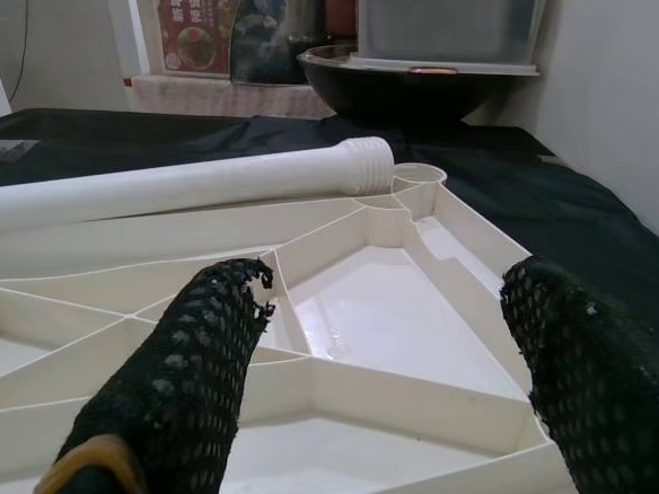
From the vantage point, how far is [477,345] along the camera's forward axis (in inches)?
10.09

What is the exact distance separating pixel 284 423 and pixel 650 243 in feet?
1.125

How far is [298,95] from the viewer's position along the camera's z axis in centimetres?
102.4

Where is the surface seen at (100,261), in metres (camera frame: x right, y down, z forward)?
(-0.160, 0.010, 0.326)

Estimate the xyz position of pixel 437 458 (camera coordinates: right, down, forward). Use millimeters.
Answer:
(44, 87, 188)

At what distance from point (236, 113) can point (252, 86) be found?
0.074m

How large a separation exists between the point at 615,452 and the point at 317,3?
3.686 ft

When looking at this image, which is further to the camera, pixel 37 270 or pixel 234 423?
pixel 37 270

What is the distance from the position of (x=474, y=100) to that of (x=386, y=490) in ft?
2.184

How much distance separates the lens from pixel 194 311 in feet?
0.245

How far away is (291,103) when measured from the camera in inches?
40.68

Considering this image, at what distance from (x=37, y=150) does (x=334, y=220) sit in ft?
1.444

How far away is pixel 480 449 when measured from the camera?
19.3 centimetres

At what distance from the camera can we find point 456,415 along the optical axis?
0.631 ft

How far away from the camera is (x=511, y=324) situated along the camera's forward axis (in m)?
0.095

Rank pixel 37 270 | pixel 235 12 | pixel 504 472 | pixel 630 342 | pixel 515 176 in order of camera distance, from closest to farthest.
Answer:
pixel 630 342
pixel 504 472
pixel 37 270
pixel 515 176
pixel 235 12

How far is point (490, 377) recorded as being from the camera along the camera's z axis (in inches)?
9.16

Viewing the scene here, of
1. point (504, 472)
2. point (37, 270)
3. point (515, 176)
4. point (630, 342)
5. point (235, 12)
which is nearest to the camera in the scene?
point (630, 342)

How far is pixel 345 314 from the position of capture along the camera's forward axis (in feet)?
0.919

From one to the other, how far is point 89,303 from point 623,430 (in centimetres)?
28.1

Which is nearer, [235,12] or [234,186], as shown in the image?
[234,186]

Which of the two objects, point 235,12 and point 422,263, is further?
point 235,12

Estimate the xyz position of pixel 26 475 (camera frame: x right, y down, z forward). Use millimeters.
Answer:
(-119, 90, 186)
